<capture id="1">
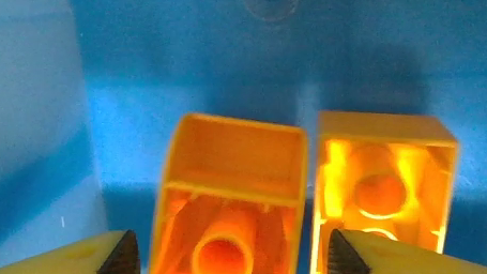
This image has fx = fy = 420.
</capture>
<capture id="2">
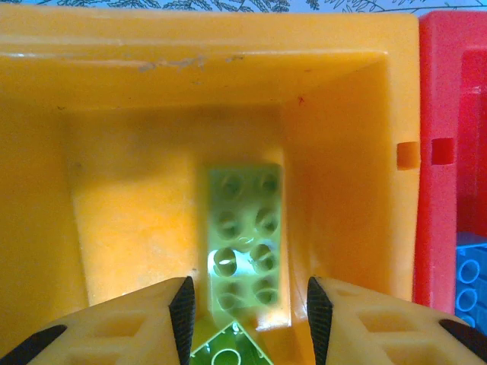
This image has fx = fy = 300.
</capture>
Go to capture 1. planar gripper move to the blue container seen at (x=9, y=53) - left: 2 in, up: 1 in
